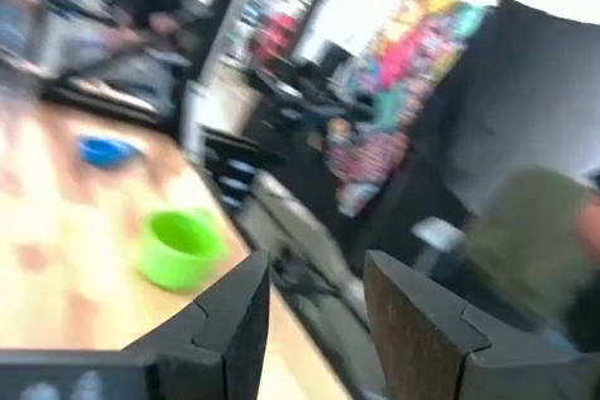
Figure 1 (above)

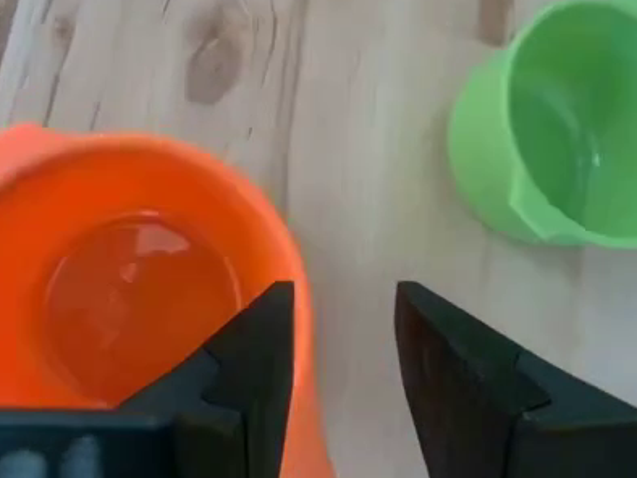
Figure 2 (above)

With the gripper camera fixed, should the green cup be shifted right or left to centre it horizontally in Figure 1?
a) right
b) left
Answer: a) right
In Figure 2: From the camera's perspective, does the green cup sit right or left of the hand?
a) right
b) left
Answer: a) right
